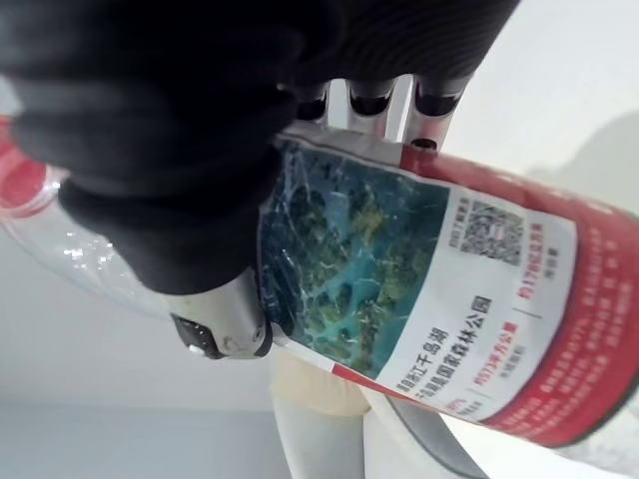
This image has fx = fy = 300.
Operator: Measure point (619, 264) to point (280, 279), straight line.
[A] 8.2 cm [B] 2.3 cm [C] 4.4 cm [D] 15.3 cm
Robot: A
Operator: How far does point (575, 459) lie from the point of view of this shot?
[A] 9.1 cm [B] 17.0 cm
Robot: A
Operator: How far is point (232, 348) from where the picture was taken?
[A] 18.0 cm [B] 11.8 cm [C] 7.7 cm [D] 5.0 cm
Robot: C
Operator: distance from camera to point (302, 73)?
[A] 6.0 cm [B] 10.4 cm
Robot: A
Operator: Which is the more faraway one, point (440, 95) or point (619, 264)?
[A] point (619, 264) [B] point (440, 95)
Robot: B
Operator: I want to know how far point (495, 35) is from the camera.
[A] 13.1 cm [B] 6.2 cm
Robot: B
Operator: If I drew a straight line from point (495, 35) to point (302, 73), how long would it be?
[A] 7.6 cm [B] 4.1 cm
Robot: B
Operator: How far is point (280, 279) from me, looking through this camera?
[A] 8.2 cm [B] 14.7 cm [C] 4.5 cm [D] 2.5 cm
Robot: A
